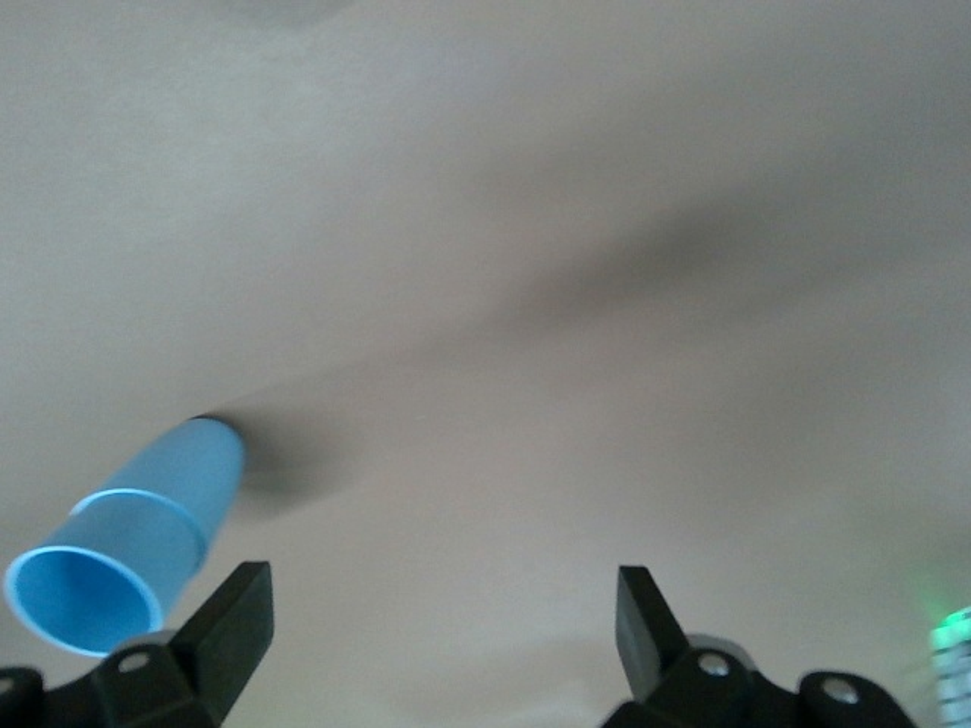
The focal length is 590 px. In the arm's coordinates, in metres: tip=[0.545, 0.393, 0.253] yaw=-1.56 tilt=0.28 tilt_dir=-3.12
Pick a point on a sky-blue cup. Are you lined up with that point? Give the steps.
Sky-blue cup: at (99, 584)
Spot straight below the gripper: (467, 307)
Offset right in the image ≈ -0.228 m
Offset up in the image ≈ -0.142 m
Image right, in the arm's axes = (cos(yaw), sin(yaw)) = (cos(-1.56), sin(-1.56)) = (0.011, -1.000)
Image up, in the arm's axes = (-sin(yaw), cos(yaw)) = (1.000, 0.011)
Move = offset right * image right + offset up * image up = -0.228 * (0.011, -1.000) + (-0.142) * (1.000, 0.011) = (-0.145, 0.226) m
Target = tip + move = (0.545, 0.393) + (-0.145, 0.226) = (0.400, 0.619) m
Length of the move = sqrt((-0.145)^2 + 0.226^2) = 0.269 m
Lined up (within 0.02 m)? 0.269 >= 0.02, so no
